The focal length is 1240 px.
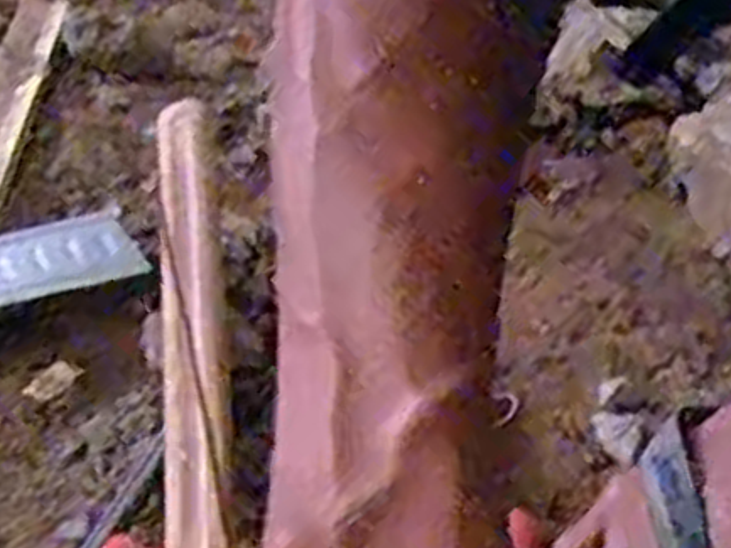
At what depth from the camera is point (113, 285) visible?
52.6cm

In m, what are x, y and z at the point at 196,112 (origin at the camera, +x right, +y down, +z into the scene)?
(-0.077, -0.072, 0.564)

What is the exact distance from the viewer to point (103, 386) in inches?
19.44

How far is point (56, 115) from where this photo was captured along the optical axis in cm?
62.4

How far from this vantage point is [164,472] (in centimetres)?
44.1

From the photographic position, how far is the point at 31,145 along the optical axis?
602 mm

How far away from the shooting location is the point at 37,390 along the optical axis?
1.606 ft

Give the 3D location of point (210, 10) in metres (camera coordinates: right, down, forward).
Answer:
(-0.089, -0.148, 0.717)

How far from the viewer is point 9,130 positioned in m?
0.610

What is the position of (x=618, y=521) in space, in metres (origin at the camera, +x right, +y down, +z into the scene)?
(0.089, 0.088, 0.443)

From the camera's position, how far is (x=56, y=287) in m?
0.518

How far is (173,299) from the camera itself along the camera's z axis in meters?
0.489
